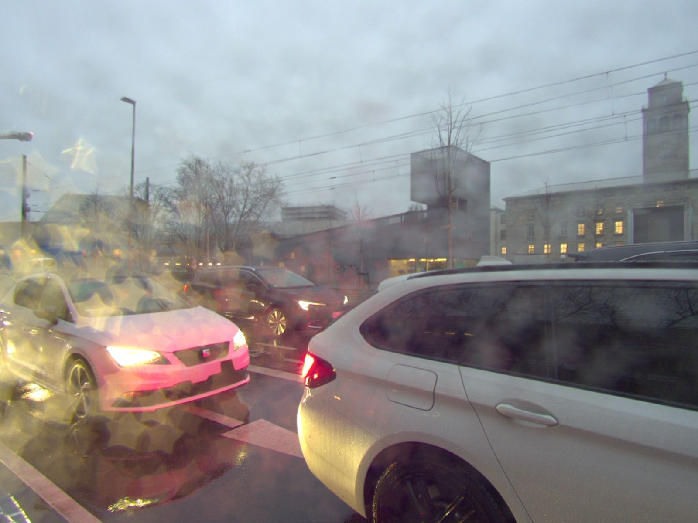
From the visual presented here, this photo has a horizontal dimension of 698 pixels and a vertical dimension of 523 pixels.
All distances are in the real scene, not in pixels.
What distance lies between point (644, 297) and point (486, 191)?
50.3 m

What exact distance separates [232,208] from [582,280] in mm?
74143

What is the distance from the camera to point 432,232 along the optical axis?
44.1 m

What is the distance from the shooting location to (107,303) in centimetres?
647

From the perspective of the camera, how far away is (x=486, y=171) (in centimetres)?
4941

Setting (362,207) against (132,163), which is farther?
(362,207)

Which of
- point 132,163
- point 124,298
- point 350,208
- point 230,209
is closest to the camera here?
point 124,298

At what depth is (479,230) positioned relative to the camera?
1886 inches

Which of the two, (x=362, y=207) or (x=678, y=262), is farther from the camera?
(x=362, y=207)

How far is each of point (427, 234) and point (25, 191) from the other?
1387 inches

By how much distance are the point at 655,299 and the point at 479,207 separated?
48.4 m

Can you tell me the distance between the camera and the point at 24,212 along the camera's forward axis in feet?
105

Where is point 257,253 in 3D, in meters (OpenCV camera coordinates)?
(-13.21, -1.11, 61.76)

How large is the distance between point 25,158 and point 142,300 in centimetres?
3551

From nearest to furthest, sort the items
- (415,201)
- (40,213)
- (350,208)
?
(350,208) < (40,213) < (415,201)

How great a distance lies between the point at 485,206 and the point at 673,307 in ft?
164

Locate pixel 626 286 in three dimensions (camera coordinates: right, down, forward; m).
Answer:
(1.09, 0.10, 1.78)

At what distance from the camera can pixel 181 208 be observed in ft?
214

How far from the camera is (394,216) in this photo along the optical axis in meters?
46.9

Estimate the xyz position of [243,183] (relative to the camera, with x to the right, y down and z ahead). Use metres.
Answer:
(-18.81, -13.47, 76.44)

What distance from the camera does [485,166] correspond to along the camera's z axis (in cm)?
4925

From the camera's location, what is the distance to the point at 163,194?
232 ft

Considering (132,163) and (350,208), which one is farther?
(350,208)
